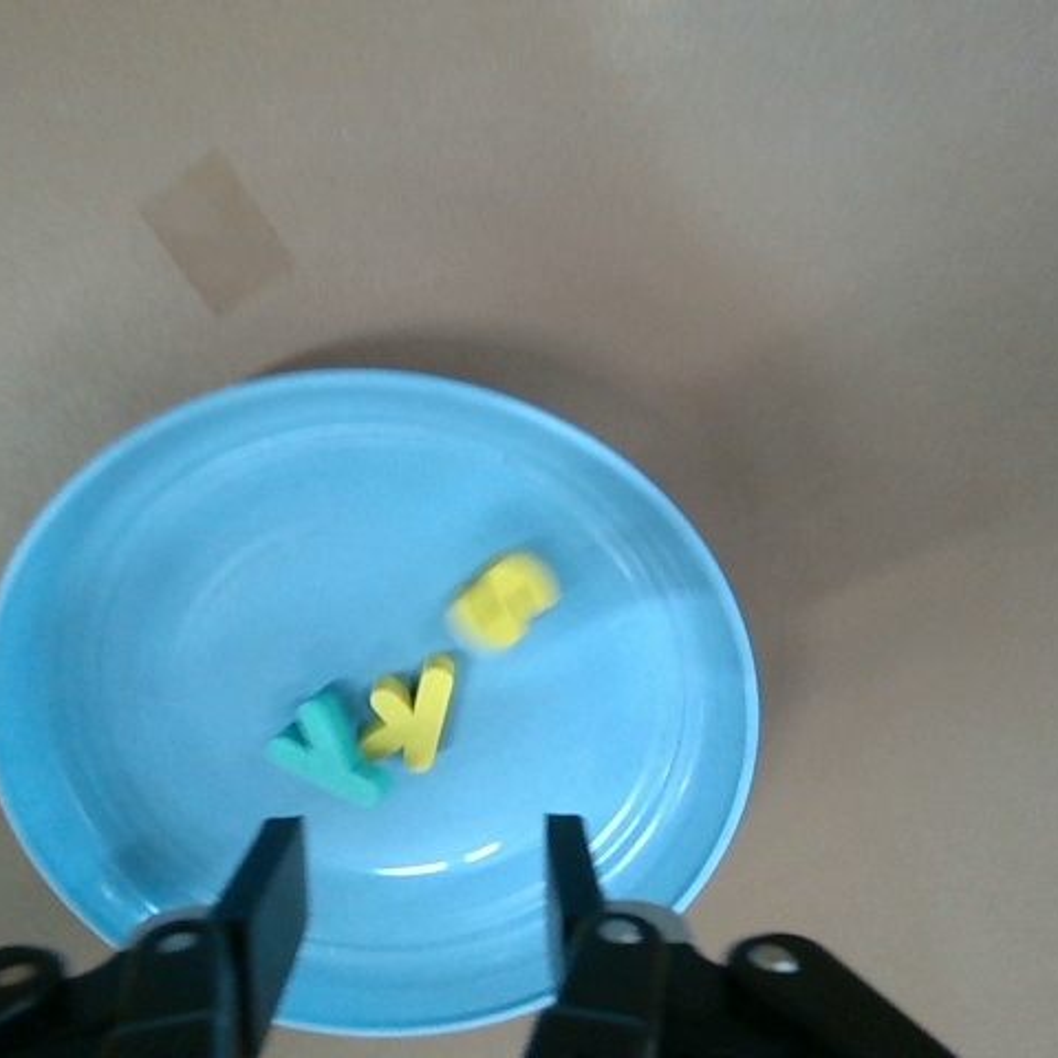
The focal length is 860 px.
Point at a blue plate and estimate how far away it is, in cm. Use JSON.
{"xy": [274, 545], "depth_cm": 21.8}
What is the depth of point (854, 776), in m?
0.25
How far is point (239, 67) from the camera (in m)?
0.18
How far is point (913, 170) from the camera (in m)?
0.19
